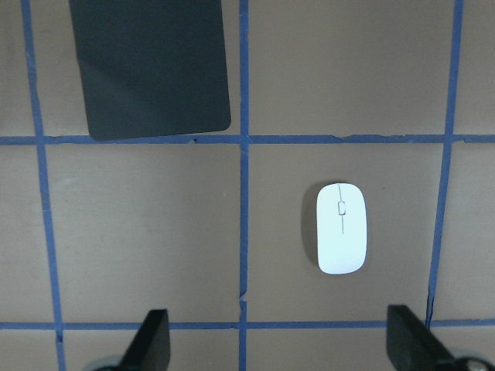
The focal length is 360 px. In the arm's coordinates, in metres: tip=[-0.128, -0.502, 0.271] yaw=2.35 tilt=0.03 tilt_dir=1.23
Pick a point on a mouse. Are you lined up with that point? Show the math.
Mouse: at (341, 208)
Going straight down, the gripper lands at: (257, 204)
Error right in the picture ≈ 0.095 m
Error up in the picture ≈ -0.002 m
Picture right, in the arm's axes = (cos(yaw), sin(yaw)) = (cos(2.35), sin(2.35)) = (-0.703, 0.711)
Picture up, in the arm's axes = (-sin(yaw), cos(yaw)) = (-0.711, -0.703)
Move = error right * picture right + error up * picture up = 0.095 * (-0.703, 0.711) + (-0.002) * (-0.711, -0.703) = (-0.065, 0.069) m
Target = tip + move = (-0.128, -0.502) + (-0.065, 0.069) = (-0.193, -0.433) m
Length of the move = sqrt((-0.065)^2 + 0.069^2) = 0.095 m
Lined up (within 0.02 m)? 0.095 >= 0.02, so no
